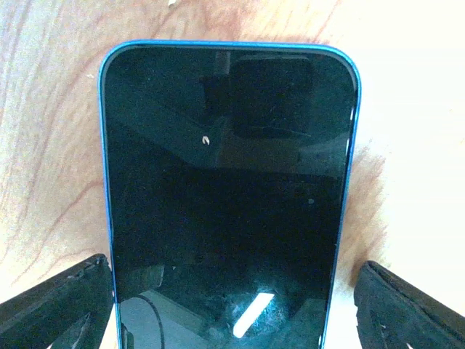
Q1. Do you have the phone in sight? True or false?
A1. true

